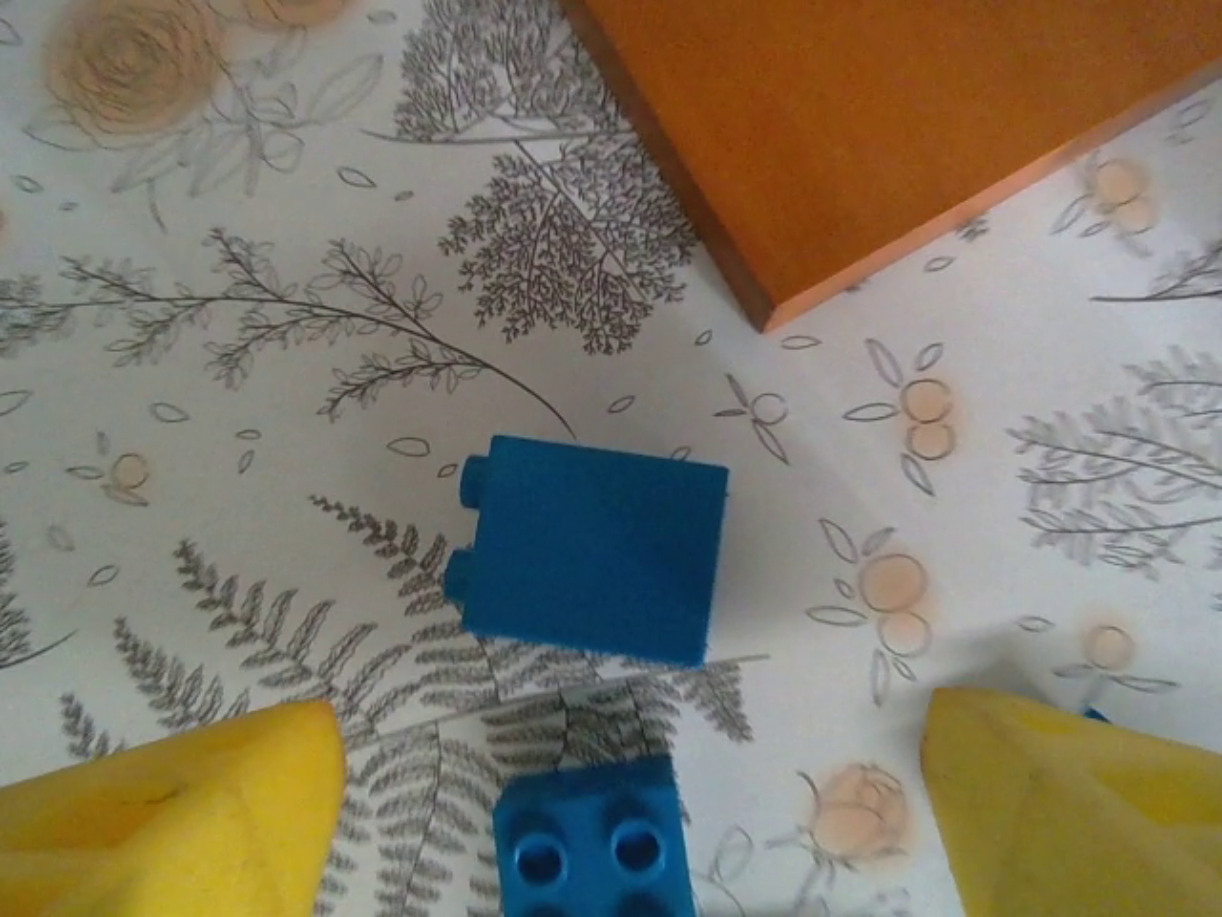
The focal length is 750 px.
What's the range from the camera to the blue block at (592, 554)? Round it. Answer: 5 in
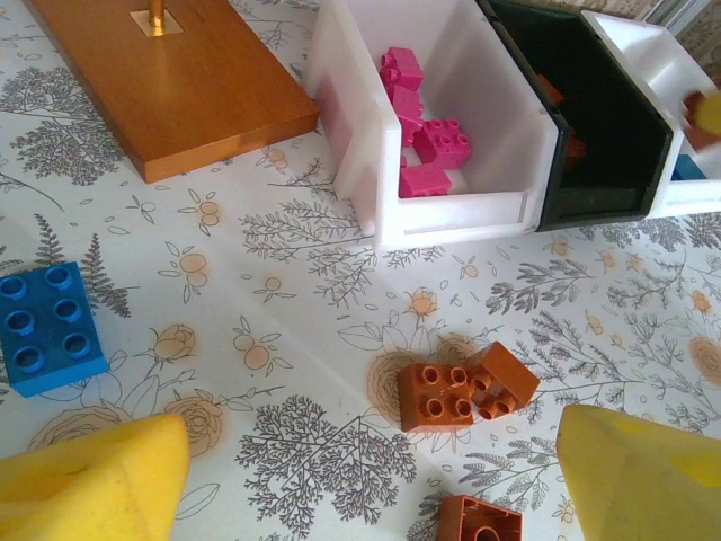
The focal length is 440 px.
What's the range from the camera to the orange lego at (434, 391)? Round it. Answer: 9 in
